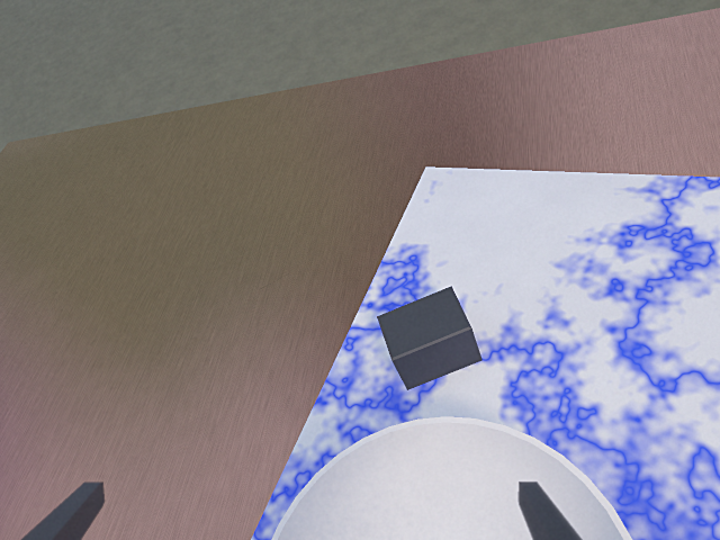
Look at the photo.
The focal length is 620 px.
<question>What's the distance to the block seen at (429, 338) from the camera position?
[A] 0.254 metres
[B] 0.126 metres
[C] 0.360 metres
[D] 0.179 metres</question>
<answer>[C]</answer>
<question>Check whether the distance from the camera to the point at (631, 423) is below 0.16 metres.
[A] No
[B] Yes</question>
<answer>[A]</answer>
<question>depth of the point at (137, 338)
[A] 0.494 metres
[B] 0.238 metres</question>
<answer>[A]</answer>
